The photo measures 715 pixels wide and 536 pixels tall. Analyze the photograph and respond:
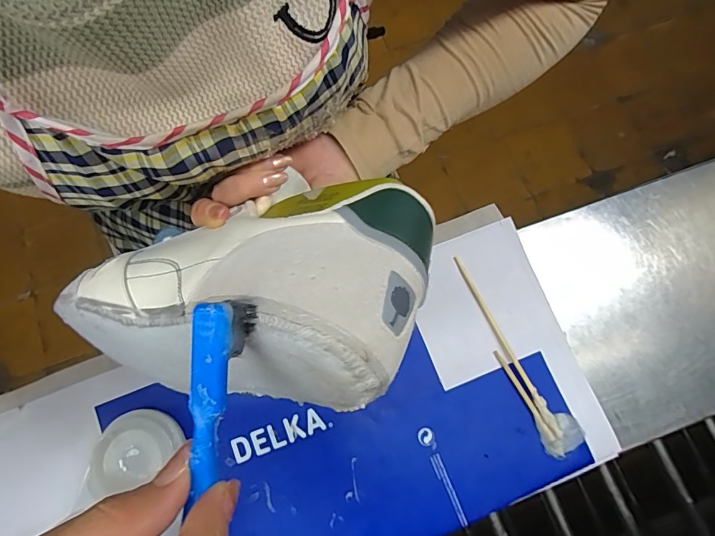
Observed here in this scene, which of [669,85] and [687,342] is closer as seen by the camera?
[687,342]

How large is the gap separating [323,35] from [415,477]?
0.39 m

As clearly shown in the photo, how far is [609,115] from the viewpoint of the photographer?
1435mm

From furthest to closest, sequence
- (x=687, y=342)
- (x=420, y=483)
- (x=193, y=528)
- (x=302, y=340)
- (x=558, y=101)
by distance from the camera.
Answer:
(x=558, y=101), (x=687, y=342), (x=420, y=483), (x=302, y=340), (x=193, y=528)

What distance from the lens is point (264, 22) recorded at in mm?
188

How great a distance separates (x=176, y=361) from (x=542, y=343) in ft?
1.14

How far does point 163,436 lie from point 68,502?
0.10m

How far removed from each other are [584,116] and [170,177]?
1.53m

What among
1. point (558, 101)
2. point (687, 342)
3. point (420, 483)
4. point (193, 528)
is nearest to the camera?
point (193, 528)

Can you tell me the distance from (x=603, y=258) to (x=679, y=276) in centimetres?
7.9

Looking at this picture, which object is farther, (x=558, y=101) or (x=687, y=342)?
(x=558, y=101)

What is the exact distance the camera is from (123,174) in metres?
0.22

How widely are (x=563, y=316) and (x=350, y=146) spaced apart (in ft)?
1.01

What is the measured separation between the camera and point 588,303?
0.48 m

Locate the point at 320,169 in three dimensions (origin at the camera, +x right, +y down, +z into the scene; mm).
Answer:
(-26, -68, 291)

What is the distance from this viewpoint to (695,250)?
50.7 cm

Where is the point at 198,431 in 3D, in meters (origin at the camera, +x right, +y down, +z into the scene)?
(-0.055, 0.056, 0.150)

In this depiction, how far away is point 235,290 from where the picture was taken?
0.17m

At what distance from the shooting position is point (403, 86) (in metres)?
0.30

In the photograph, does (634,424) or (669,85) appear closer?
(634,424)

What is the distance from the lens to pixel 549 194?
1.35m

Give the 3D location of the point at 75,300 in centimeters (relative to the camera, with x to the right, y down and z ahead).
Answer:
(-17.2, 2.0, 25.3)

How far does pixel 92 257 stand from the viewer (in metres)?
1.18
